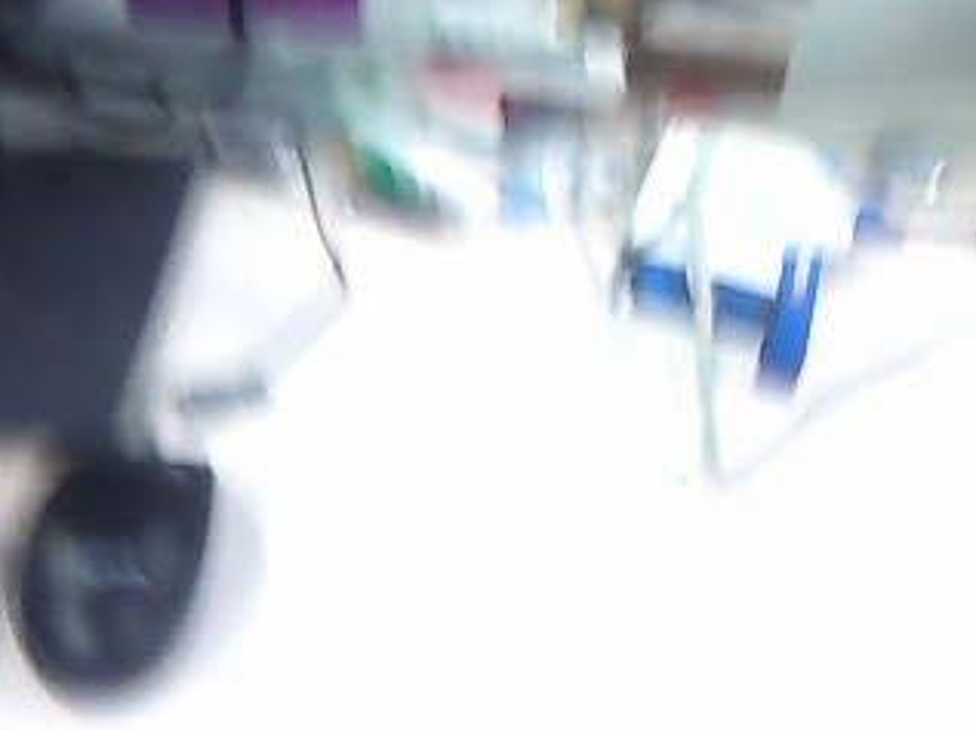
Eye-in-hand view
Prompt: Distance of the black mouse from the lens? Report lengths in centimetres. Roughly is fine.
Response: 45 cm.

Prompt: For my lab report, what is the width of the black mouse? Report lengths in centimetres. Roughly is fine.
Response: 6 cm.

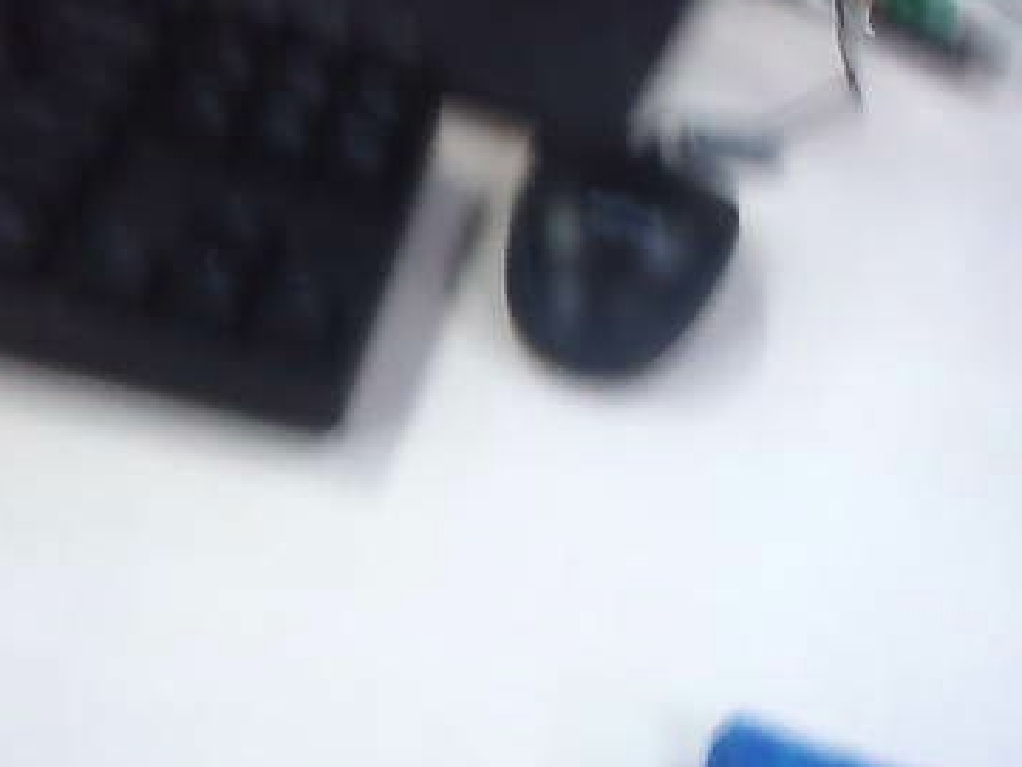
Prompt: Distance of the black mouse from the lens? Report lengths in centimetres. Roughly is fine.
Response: 33 cm.

